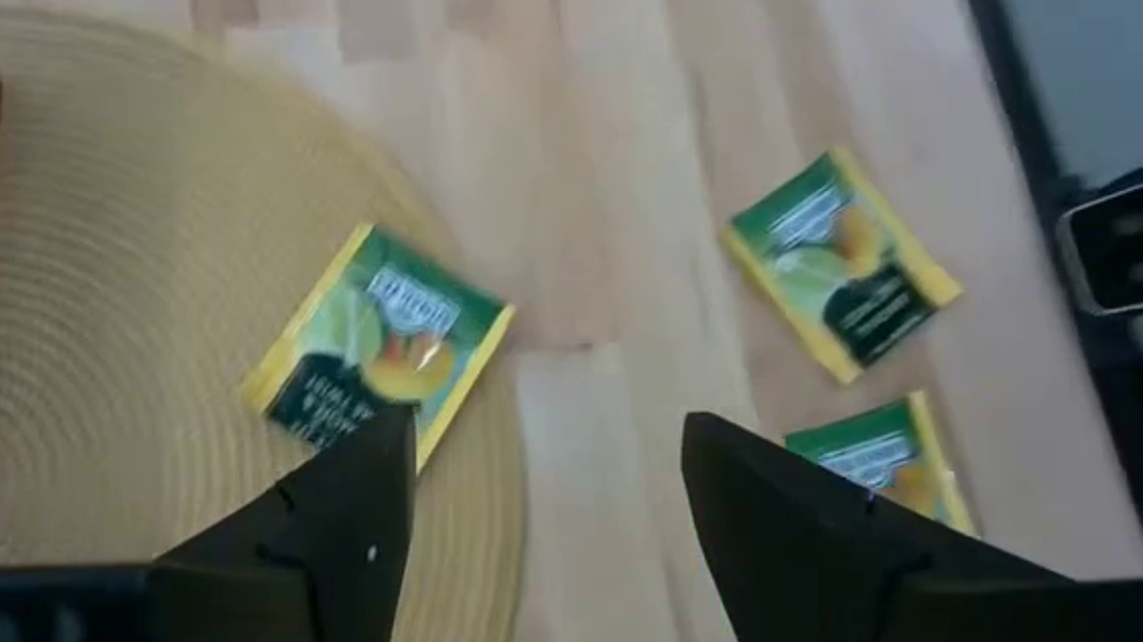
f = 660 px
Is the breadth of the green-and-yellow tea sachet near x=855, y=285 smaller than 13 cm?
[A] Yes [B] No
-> [A] Yes
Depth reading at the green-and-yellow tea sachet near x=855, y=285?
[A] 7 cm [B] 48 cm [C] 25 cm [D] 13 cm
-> [C] 25 cm
